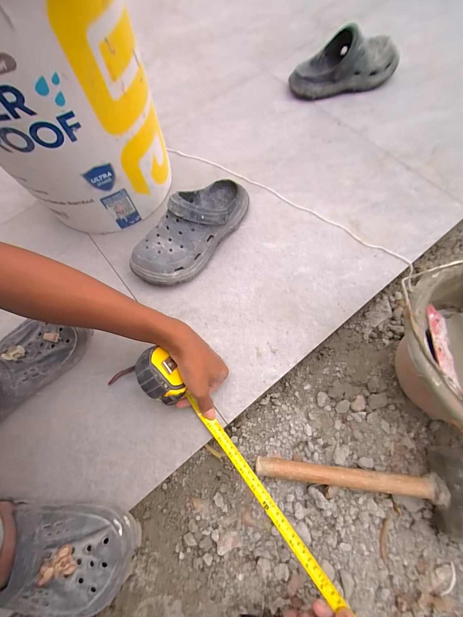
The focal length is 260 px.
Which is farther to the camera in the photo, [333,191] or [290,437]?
[333,191]

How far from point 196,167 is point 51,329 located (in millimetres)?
409

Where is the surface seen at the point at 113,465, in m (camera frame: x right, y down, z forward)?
(-0.170, 0.226, 0.373)

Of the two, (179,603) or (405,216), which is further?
(405,216)

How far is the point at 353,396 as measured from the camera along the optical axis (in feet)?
1.406

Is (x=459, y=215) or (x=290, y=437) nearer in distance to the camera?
(x=290, y=437)

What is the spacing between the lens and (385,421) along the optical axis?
422 millimetres

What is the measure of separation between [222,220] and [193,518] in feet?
1.531

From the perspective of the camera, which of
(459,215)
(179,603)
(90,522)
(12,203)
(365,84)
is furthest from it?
(365,84)

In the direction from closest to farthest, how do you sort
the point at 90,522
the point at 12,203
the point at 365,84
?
the point at 90,522
the point at 12,203
the point at 365,84

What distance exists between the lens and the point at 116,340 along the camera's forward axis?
444mm

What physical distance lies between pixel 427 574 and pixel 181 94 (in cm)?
100.8

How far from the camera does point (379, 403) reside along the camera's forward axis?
0.425m

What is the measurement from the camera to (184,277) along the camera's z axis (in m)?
0.447

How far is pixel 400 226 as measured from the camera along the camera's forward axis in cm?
48.6

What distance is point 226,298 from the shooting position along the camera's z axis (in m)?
0.457

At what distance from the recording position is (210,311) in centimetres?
44.6

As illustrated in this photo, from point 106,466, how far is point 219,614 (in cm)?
25.1

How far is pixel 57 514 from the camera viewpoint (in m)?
0.325

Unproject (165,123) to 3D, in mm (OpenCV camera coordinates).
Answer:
(-154, -432, 604)

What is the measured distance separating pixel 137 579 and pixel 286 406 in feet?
1.035

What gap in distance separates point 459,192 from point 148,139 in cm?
59.9

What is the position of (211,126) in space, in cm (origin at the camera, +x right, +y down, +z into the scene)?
(-4.6, -41.6, 59.4)
